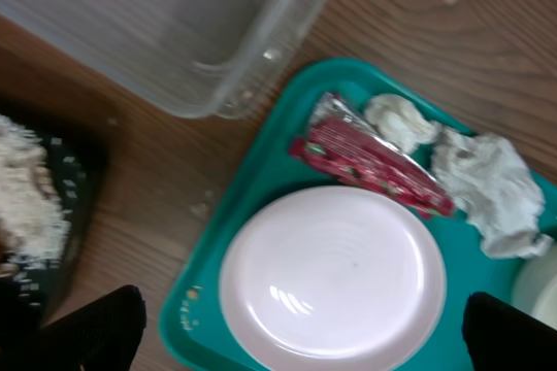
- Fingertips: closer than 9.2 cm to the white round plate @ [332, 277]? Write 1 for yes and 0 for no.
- 0
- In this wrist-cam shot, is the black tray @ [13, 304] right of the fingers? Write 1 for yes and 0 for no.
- 0
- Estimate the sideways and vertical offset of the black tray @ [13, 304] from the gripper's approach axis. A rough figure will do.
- The gripper should go 26 cm left and 15 cm down.
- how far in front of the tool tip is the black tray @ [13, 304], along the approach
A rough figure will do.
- The black tray @ [13, 304] is 15 cm ahead.
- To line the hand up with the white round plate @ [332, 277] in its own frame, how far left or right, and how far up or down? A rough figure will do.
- Shift 2 cm right and 13 cm down.
